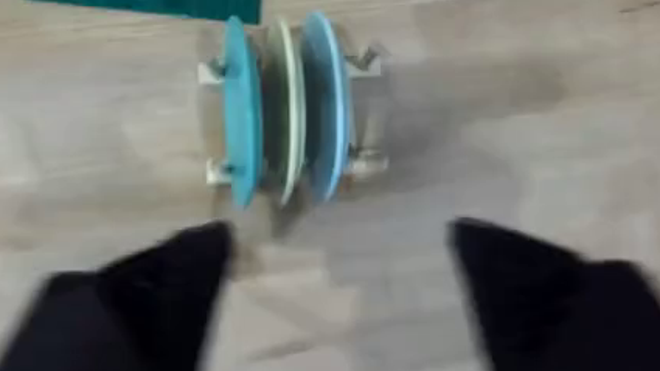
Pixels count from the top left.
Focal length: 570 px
depth of the wooden dowel rack at (367, 160)
(in centimetres) 40.0 cm
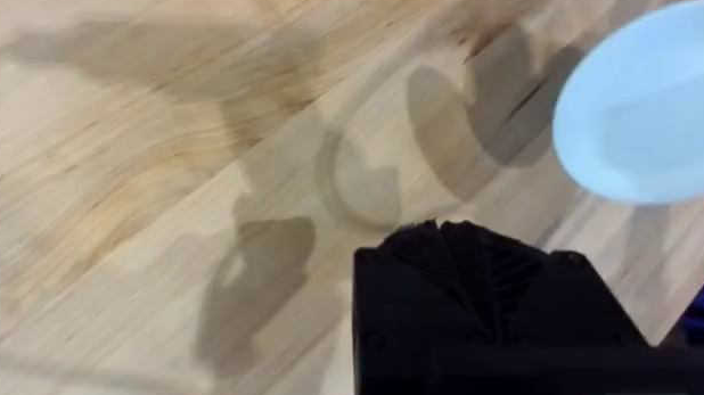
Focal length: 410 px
depth of pixel (79, 171)
(in centimetres) 21.7 cm
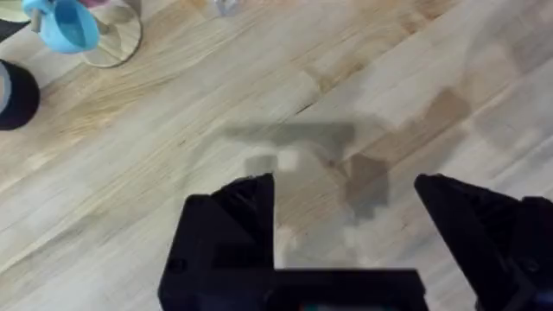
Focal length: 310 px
depth of the blue cup at (70, 24)
(in centimetres) 34.4 cm
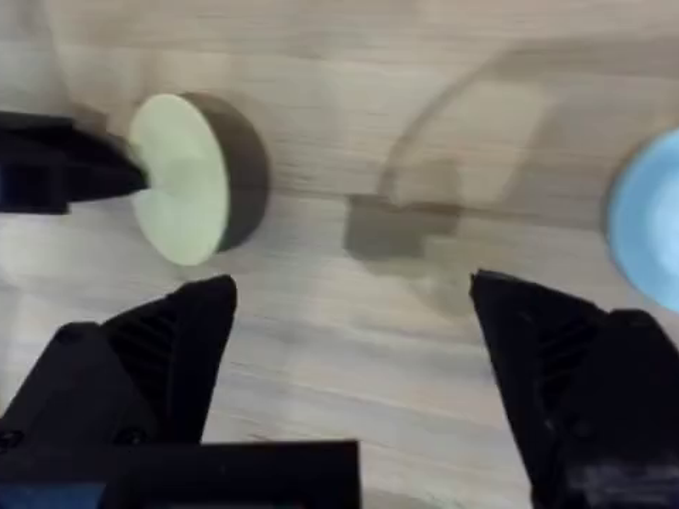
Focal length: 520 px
depth of pixel (286, 24)
(in centimetres) 33.0 cm
